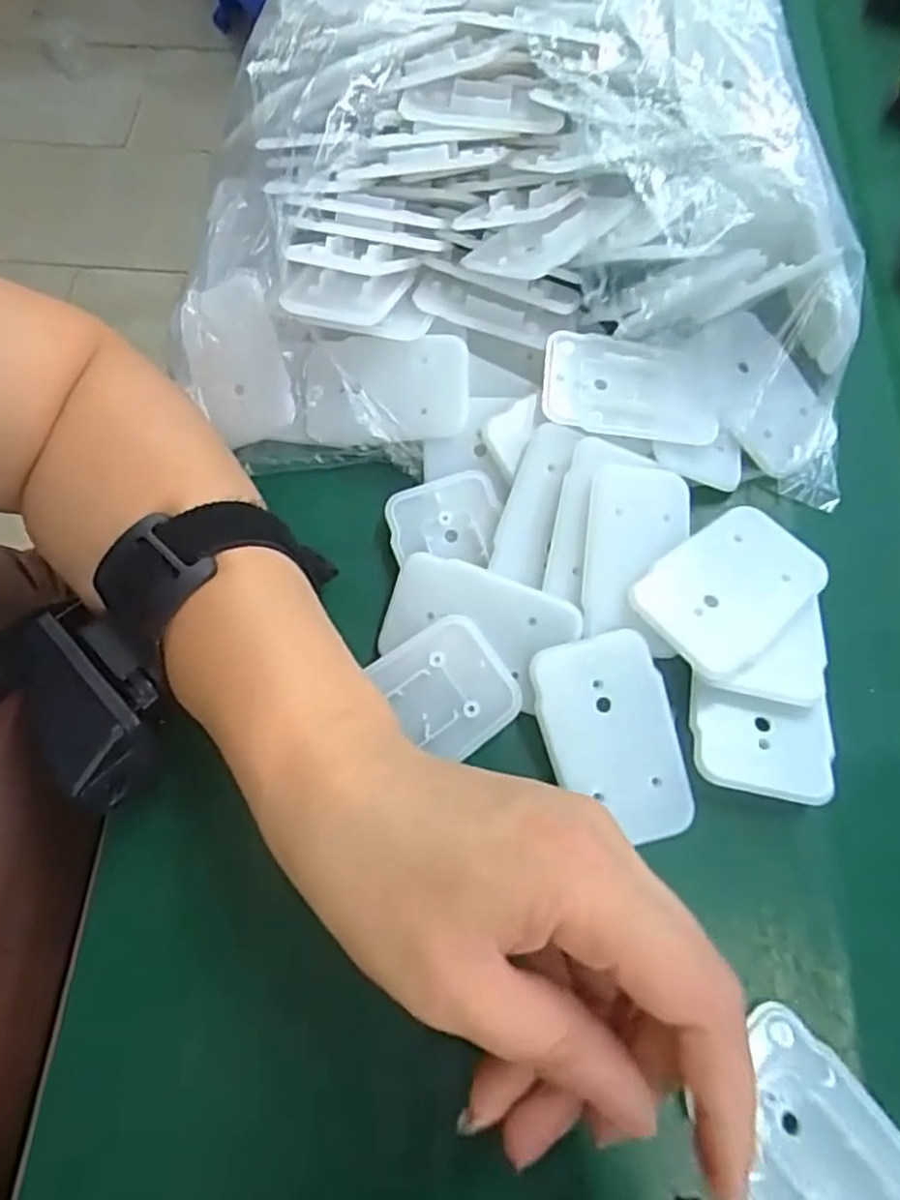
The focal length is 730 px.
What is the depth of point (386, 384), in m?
0.30
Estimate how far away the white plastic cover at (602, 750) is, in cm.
25.1
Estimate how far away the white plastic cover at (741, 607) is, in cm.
26.2
